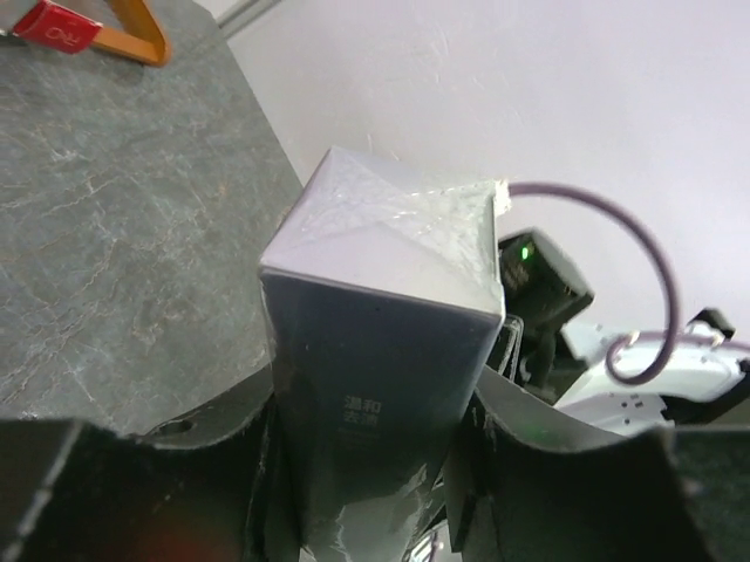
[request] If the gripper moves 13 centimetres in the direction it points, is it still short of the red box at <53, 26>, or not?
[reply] yes
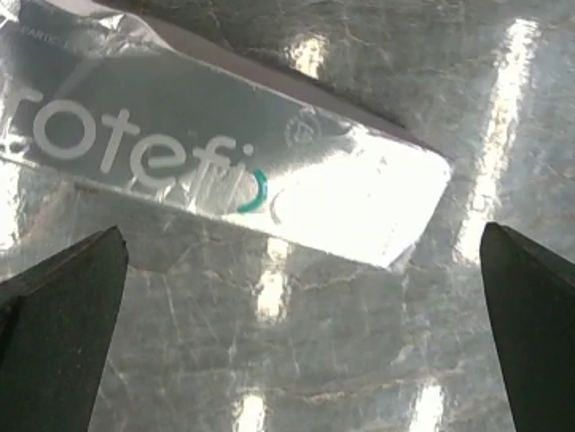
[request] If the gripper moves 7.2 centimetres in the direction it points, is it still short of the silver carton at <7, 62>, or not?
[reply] no
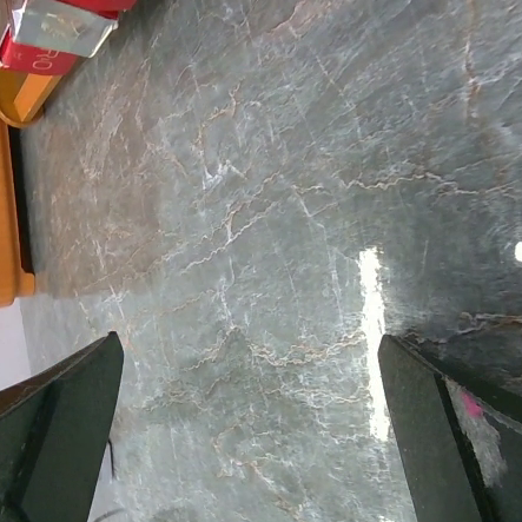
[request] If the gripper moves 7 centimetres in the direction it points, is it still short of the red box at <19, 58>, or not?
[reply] yes
